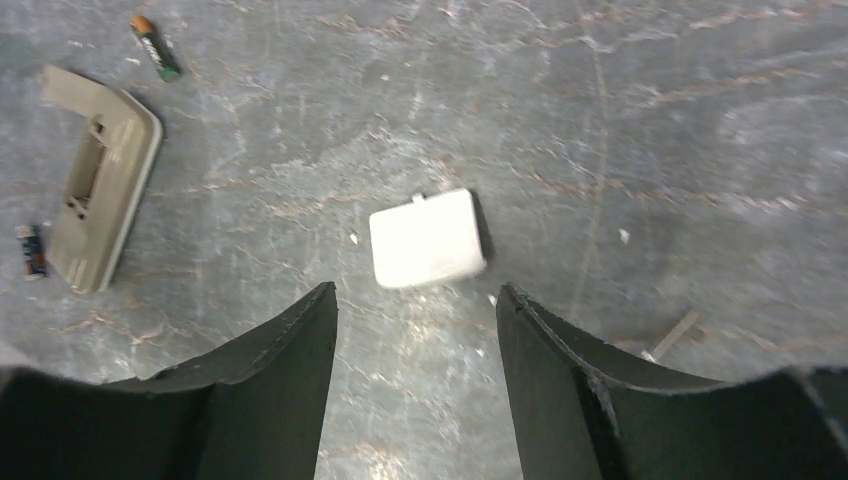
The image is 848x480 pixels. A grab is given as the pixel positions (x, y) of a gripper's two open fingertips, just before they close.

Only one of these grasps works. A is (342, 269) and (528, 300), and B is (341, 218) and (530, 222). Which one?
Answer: B

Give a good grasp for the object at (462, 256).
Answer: [[359, 255], [505, 231]]

